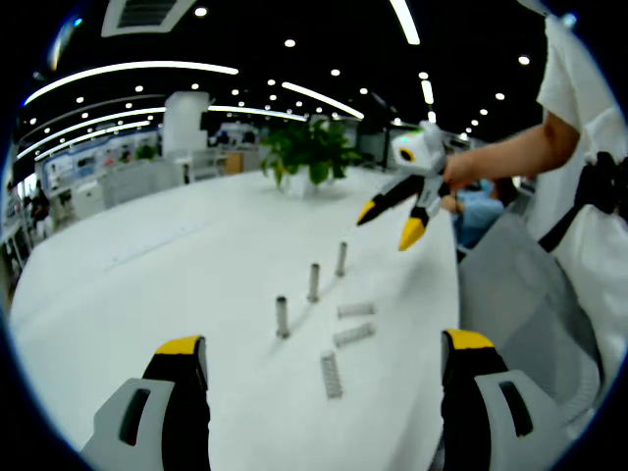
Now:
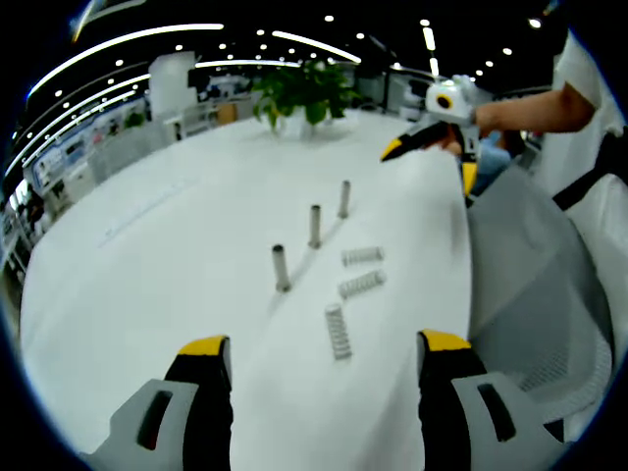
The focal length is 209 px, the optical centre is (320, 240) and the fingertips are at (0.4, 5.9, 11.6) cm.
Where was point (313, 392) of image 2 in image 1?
[306, 425]
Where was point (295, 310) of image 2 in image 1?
[293, 355]
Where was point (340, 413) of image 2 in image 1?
[331, 445]
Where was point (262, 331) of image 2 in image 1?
[261, 370]
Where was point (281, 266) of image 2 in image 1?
[282, 315]
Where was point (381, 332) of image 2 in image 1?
[371, 376]
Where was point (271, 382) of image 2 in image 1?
[266, 416]
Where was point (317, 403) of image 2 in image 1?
[309, 436]
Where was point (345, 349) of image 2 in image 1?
[337, 389]
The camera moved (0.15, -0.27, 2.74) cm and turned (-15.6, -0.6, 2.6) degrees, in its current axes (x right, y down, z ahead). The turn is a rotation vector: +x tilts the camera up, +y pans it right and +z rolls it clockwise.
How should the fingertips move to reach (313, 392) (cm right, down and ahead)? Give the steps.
In image 1: (306, 425)
Lens distortion: too large to triangulate
Estimated depth ≈ 13.8 cm
Right of the camera ≈ -0.6 cm
Down from the camera ≈ 12.4 cm
Offset = (right, down, depth) - fingertips = (-0.6, 12.4, 13.8) - (0.4, 5.9, 11.6) = (-1.0, 6.5, 2.2) cm
Between the fingers? no
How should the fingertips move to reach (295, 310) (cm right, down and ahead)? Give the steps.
In image 1: (293, 355)
Lens distortion: too large to triangulate
Estimated depth ≈ 19.8 cm
Right of the camera ≈ -2.4 cm
Down from the camera ≈ 7.0 cm
Offset = (right, down, depth) - fingertips = (-2.4, 7.0, 19.8) - (0.4, 5.9, 11.6) = (-2.8, 1.1, 8.2) cm
Between the fingers? no
